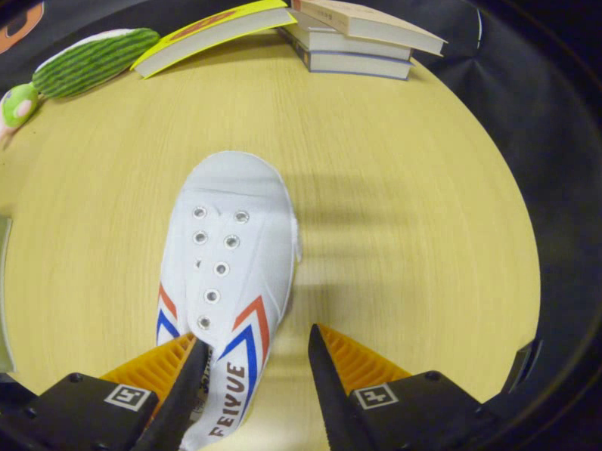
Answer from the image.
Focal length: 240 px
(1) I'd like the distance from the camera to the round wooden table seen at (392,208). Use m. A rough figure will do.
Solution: 0.20 meters or so.
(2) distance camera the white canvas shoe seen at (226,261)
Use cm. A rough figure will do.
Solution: That's 13 centimeters.
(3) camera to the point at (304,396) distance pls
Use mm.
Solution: Its depth is about 135 millimeters.
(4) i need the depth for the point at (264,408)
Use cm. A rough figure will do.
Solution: Approximately 13 centimeters.
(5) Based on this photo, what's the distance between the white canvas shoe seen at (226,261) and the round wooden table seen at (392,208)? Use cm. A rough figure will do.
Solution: Somewhere around 15 centimeters.
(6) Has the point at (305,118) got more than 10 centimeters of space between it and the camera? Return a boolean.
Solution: True
